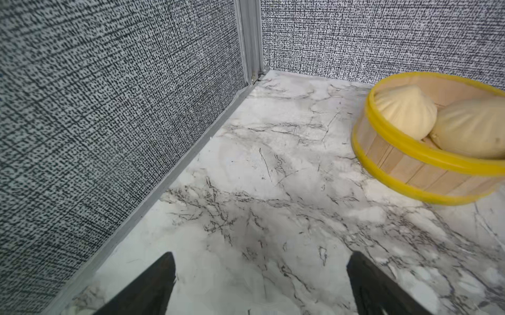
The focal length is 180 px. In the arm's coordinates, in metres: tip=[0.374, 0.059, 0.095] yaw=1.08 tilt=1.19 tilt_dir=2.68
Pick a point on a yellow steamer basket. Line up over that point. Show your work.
Yellow steamer basket: pixel (434, 175)
Going straight down, the gripper lands at: (265, 291)
Gap right in the picture: about 0.173 m
Gap up in the picture: about 0.081 m
Picture right, in the arm's axes = (cos(yaw), sin(yaw)) = (cos(1.08), sin(1.08)) = (0.471, 0.882)
Picture up, in the arm's axes = (-sin(yaw), cos(yaw)) = (-0.882, 0.471)
Move = gap right * picture right + gap up * picture up = 0.173 * (0.471, 0.882) + 0.081 * (-0.882, 0.471) = (0.010, 0.191) m
Target = tip + move = (0.374, 0.059) + (0.010, 0.191) = (0.384, 0.250) m
Length of the move = sqrt(0.010^2 + 0.191^2) = 0.191 m
Lined up before the move (within 0.02 m)? 0.191 >= 0.02, so no
